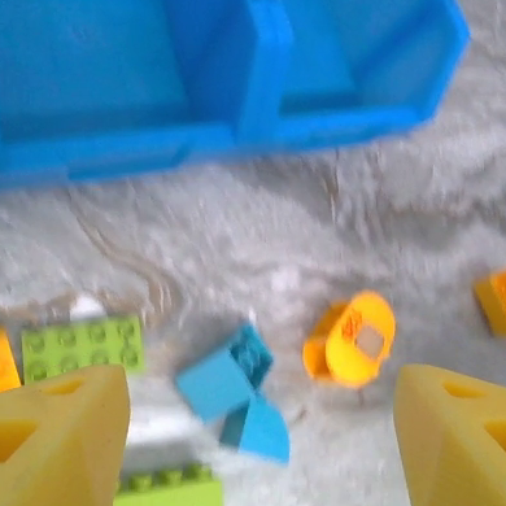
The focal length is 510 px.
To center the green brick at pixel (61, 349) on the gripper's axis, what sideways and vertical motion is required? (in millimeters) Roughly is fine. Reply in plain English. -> The alignment correction needed for the green brick at pixel (61, 349) in the end effector's frame is 108 millimetres to the left and 120 millimetres down.
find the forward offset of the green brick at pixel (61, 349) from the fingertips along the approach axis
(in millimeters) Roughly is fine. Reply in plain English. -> The remaining forward travel before the fingers are even with the green brick at pixel (61, 349) is 145 millimetres.
